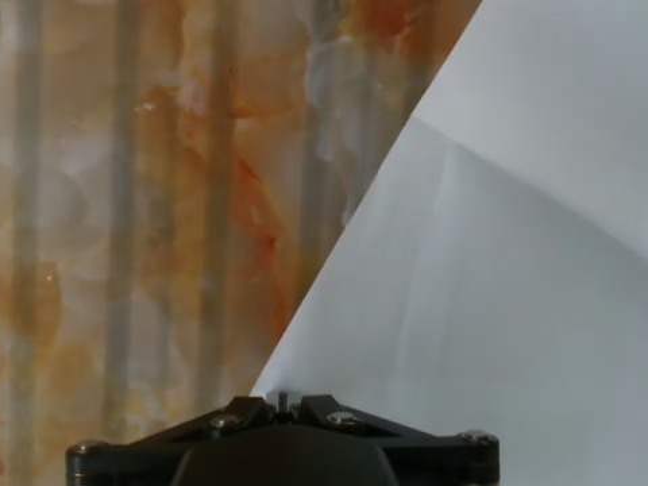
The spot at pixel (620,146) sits 25.4 cm from the camera.
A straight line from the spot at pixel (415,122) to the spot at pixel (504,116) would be 3.6 cm long.
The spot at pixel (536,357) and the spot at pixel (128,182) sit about 18.5 cm from each other.
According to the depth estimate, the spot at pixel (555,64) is 24.9 cm from the camera.
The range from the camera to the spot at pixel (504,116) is 25.1 cm.
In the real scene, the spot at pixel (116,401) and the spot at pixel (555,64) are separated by 22.9 cm, point to point.
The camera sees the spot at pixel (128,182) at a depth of 24.9 cm.
